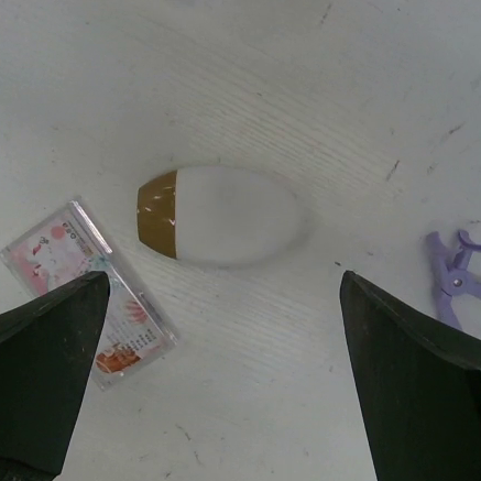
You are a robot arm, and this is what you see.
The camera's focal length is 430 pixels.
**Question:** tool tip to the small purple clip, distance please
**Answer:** Approx. 18 cm.

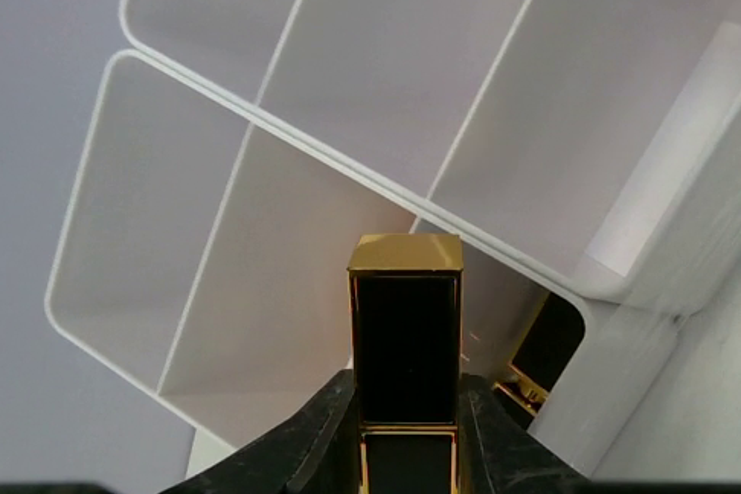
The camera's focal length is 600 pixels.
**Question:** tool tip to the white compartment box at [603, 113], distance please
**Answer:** Approx. 10 cm.

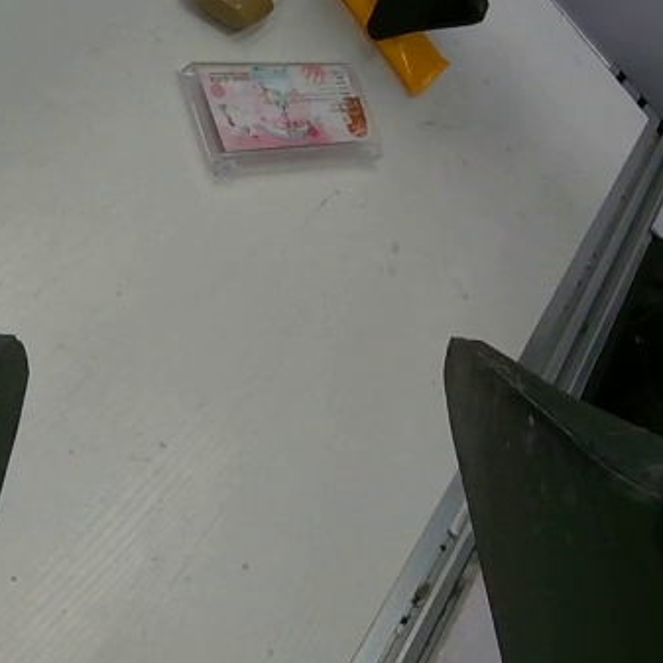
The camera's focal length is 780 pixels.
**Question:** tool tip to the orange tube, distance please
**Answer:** Approx. 41 cm.

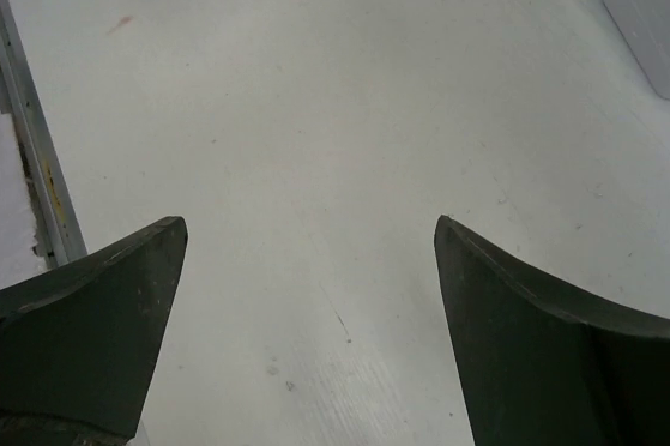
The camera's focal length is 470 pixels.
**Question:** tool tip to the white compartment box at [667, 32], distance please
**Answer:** Approx. 25 cm.

